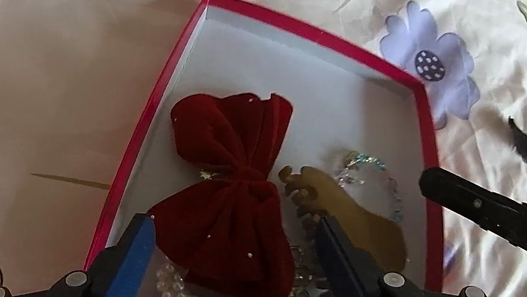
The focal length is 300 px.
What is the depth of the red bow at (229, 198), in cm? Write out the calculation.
True size ≈ 5.8 cm
Endpoints: (163, 199), (279, 198)
Apparent size = sqrt((279 - 163)^2 + (199 - 198)^2) = 116 px
Depth = focal length * true size / apparent size = 300 * 5.8 / 116 = 15.0 cm
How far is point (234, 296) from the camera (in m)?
0.127
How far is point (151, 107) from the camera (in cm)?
16.0
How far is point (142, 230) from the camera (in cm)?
10.3
